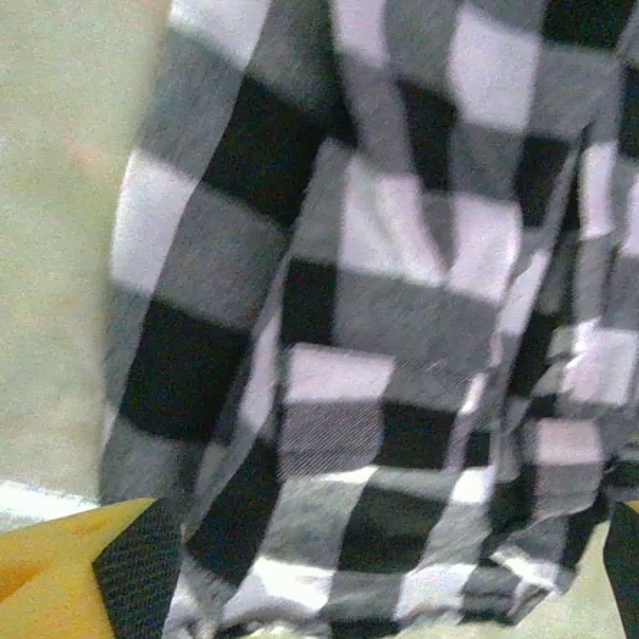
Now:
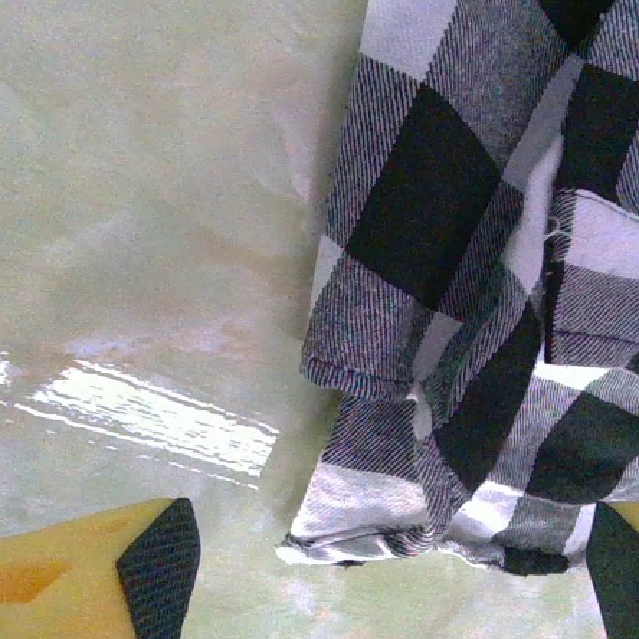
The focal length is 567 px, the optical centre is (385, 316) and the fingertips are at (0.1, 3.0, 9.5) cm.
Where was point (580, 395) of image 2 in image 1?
[365, 487]
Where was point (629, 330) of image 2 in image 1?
[360, 441]
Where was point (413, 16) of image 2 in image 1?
[143, 251]
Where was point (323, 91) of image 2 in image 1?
[94, 302]
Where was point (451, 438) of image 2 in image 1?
[201, 546]
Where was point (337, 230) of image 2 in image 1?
[112, 400]
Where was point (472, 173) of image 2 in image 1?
[214, 342]
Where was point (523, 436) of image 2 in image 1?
[320, 526]
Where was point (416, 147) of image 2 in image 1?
[160, 333]
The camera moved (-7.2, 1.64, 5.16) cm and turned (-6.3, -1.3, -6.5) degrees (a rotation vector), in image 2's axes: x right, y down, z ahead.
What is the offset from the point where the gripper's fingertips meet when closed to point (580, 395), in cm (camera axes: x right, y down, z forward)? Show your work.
Same point in image 1: (365, 487)
Lens distortion: small
With the camera's turn undone = (365, 487) rotated by (6.3, 1.3, 6.5) degrees = (363, 418)
Disparity in x = 363 - 580 = -217 px
Pixels from centre = 363 - 385 = -22 px
Depth = (focal length * move right - pixels from centre * move ahead) / disparity = (567 * (-7.2) - (-22) * 5.16) / (-217) = (-4082.4 - (-113.52)) / (-217) = -3968.88 / (-217) = 18.3 cm
Right of the camera = (x - centre x) * depth / focal length = (580 - 385) * 18.3 / 567 = 6.3 cm
Down from the camera = (y - centre y) * depth / focal length = (395 - 316) * 18.3 / 567 = 2.5 cm
Offset = (right, down, depth) - fingertips = (6.3, 2.5, 18.3) - (0.1, 3.0, 9.5) = (6.2, -0.5, 8.8) cm
Between the fingers? no
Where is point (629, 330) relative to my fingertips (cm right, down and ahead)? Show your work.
Same point in image 1: (360, 441)
Lens distortion: small
With the camera's turn undone = (360, 441) rotated by (6.3, 1.3, 6.5) degrees = (363, 374)
Disparity in x = 363 - 629 = -266 px
Pixels from centre = 363 - 385 = -22 px
Depth = (focal length * move right - pixels from centre * move ahead) / disparity = (567 * (-7.2) - (-22) * 5.16) / (-266) = (-4082.4 - (-113.52)) / (-266) = -3968.88 / (-266) = 14.9 cm
Right of the camera = (x - centre x) * depth / focal length = (629 - 385) * 14.9 / 567 = 6.4 cm
Down from the camera = (y - centre y) * depth / focal length = (330 - 316) * 14.9 / 567 = 0.4 cm
Offset = (right, down, depth) - fingertips = (6.4, 0.4, 14.9) - (0.1, 3.0, 9.5) = (6.3, -2.6, 5.4) cm
Between the fingers? no
